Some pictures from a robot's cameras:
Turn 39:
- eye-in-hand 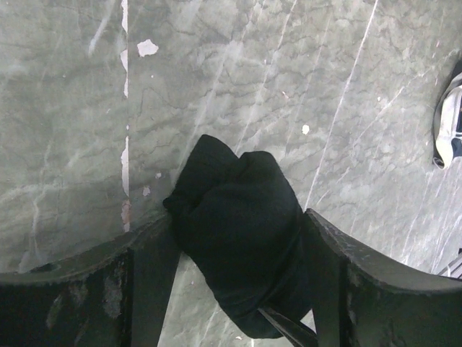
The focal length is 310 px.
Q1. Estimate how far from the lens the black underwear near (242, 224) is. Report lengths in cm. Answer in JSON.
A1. {"value_cm": 14}

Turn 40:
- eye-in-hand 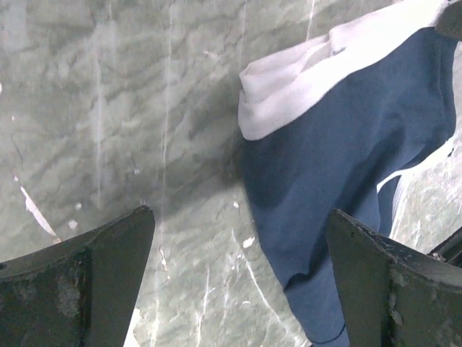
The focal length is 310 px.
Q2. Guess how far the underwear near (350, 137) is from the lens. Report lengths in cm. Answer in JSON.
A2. {"value_cm": 19}

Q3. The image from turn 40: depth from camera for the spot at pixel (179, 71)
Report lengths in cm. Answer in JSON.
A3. {"value_cm": 14}

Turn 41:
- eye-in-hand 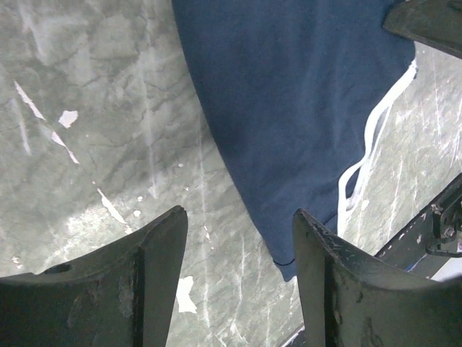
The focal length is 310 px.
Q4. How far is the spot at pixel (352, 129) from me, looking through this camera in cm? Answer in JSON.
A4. {"value_cm": 21}

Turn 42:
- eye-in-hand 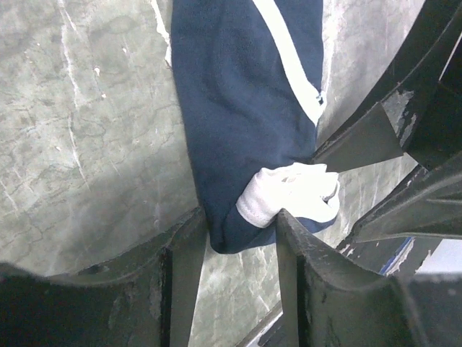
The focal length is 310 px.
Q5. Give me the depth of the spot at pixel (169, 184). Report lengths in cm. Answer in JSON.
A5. {"value_cm": 14}

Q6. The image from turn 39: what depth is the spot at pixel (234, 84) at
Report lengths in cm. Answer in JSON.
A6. {"value_cm": 16}

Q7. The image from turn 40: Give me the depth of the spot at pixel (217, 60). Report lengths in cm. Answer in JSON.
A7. {"value_cm": 15}

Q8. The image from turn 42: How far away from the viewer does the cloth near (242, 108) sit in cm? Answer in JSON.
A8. {"value_cm": 14}

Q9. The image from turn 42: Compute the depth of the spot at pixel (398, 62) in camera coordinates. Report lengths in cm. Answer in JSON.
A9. {"value_cm": 16}

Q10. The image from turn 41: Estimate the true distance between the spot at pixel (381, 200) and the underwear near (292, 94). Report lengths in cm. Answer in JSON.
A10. {"value_cm": 17}

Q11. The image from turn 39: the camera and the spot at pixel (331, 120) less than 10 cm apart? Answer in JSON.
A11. {"value": false}

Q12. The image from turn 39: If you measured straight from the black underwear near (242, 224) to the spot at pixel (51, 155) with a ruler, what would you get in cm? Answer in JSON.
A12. {"value_cm": 8}

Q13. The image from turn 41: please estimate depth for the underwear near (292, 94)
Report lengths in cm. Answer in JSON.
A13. {"value_cm": 19}

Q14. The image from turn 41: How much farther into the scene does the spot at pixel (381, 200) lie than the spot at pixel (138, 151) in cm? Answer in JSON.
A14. {"value_cm": 12}

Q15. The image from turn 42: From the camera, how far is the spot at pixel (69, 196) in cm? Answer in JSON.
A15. {"value_cm": 12}

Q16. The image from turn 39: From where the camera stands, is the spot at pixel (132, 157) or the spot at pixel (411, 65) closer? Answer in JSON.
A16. {"value": "spot at pixel (132, 157)"}

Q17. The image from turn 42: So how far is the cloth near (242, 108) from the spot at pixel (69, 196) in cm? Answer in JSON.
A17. {"value_cm": 8}

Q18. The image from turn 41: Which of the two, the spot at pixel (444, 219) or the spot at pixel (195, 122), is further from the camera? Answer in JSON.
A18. {"value": "spot at pixel (444, 219)"}

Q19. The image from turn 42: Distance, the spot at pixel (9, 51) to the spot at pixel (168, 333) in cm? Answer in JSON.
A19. {"value_cm": 10}

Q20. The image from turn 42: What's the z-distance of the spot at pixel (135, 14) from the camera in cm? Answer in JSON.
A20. {"value_cm": 12}

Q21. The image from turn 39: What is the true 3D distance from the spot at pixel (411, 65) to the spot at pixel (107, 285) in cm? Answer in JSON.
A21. {"value_cm": 31}

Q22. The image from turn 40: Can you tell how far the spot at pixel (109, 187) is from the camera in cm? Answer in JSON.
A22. {"value_cm": 14}

